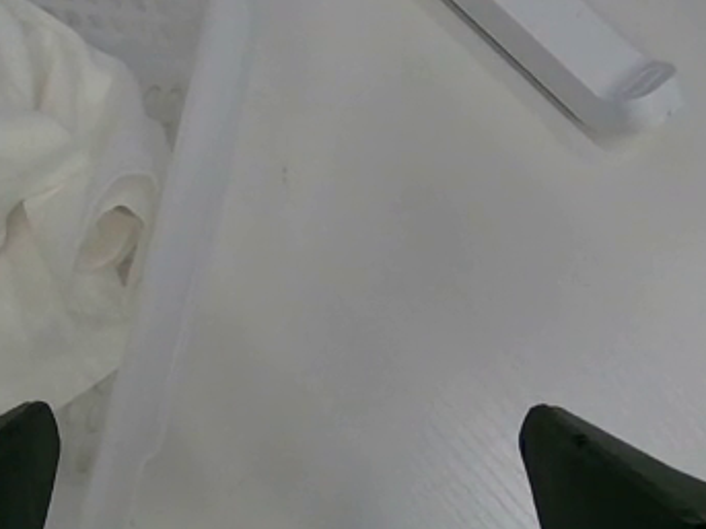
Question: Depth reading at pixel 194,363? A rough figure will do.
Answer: 13 inches

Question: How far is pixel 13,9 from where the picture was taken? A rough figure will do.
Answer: 12 inches

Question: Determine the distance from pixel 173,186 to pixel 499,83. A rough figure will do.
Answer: 7 inches

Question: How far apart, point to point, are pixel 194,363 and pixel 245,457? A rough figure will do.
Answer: 2 inches

